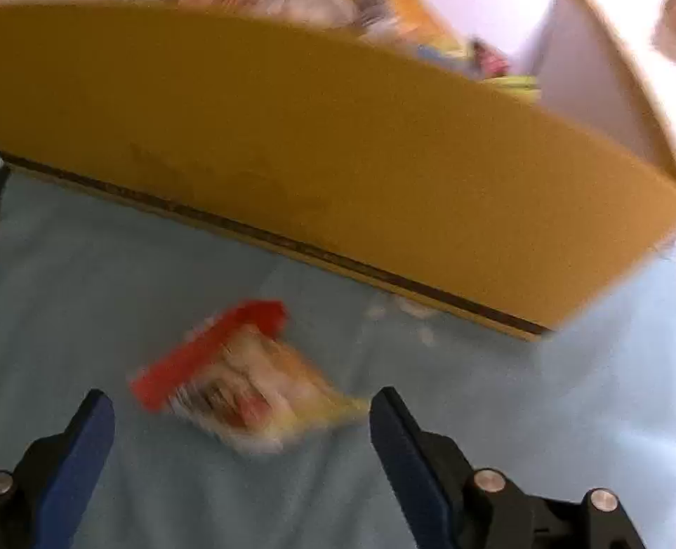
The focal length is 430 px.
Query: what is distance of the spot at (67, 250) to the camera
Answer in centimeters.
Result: 18.7
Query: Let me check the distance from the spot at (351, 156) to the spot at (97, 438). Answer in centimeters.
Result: 11.2
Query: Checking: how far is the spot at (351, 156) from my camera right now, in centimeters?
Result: 13.8
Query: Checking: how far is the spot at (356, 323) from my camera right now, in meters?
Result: 0.196
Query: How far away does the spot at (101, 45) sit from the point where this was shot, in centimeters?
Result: 11.5
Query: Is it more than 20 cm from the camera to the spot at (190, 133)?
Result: No.
